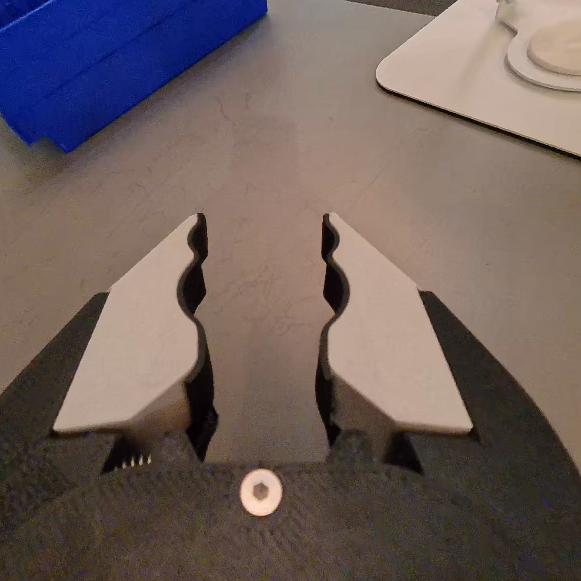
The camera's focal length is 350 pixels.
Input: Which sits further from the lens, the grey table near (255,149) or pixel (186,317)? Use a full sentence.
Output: Measured from the camera, the farther of pixel (186,317) and the grey table near (255,149) is the grey table near (255,149).
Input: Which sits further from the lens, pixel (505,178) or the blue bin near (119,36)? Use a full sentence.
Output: Measured from the camera, the farther of the blue bin near (119,36) and pixel (505,178) is the blue bin near (119,36).
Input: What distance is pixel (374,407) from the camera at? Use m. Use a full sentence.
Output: Pixel (374,407) lies at roughly 0.069 m from the camera.
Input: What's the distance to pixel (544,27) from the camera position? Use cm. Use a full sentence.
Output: The camera is separated from pixel (544,27) by 24.1 cm.
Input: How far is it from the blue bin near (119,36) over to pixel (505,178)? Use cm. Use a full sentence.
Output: Going straight from the blue bin near (119,36) to pixel (505,178) covers 31.6 cm.
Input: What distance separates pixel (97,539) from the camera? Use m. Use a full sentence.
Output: Measured from the camera, pixel (97,539) is 0.047 m away.
